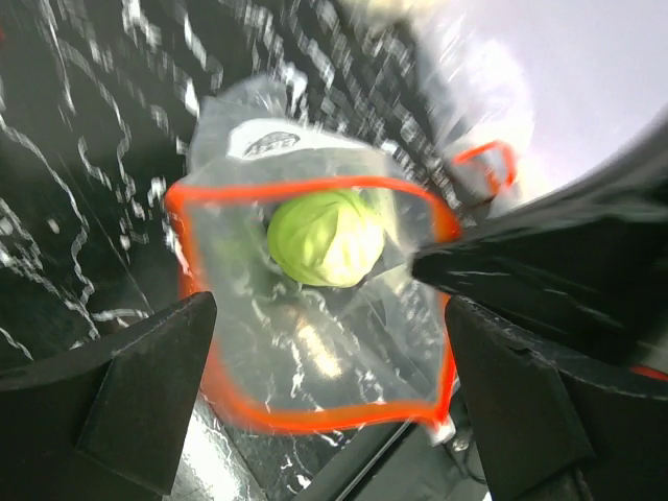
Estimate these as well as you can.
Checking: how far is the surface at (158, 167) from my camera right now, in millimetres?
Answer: I'd say 354 mm.
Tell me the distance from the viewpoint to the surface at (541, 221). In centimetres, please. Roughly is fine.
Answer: 14 cm, roughly.
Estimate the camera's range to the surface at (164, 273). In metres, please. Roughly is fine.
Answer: The surface at (164, 273) sits about 0.33 m away.
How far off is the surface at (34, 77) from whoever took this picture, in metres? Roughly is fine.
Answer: About 0.32 m.
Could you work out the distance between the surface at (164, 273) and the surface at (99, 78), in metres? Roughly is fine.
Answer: Straight line: 0.18 m.
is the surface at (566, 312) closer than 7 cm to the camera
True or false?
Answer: False.
